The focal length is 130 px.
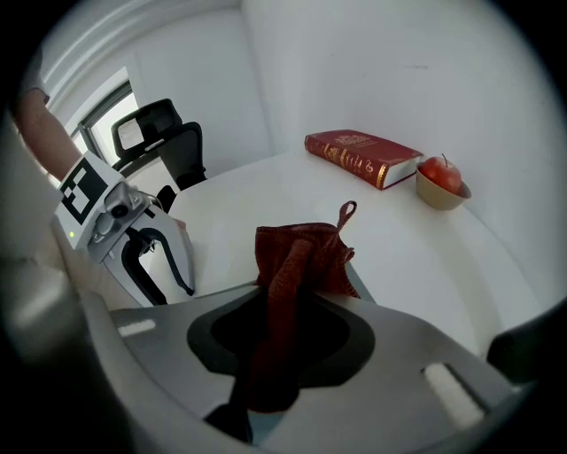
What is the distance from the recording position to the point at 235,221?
22.1 centimetres

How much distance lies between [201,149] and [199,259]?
0.777 meters

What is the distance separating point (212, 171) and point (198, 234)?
1.297m

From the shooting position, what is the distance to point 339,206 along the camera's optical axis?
20.5 centimetres

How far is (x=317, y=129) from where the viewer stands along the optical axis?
53.0 cm

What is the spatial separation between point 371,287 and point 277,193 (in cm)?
21.3

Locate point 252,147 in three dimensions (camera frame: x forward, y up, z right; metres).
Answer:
(1.210, 0.753, -0.302)

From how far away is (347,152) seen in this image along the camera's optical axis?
24.8 centimetres

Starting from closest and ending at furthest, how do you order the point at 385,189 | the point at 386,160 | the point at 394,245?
the point at 394,245, the point at 386,160, the point at 385,189

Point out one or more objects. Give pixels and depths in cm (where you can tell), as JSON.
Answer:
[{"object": "apple", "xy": [440, 182]}, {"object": "dark red cloth", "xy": [303, 255], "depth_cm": 10.5}, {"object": "red hardback book", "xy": [363, 155], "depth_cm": 21.8}]

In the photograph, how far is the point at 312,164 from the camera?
1.061 feet

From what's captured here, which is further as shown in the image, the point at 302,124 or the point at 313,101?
the point at 302,124

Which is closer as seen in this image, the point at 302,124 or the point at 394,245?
the point at 394,245

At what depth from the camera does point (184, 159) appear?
65.7 cm

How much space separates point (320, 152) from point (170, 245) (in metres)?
0.373

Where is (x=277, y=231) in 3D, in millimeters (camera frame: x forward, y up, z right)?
(124, -8, -5)

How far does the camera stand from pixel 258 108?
99.0 centimetres

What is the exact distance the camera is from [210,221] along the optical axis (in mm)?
233
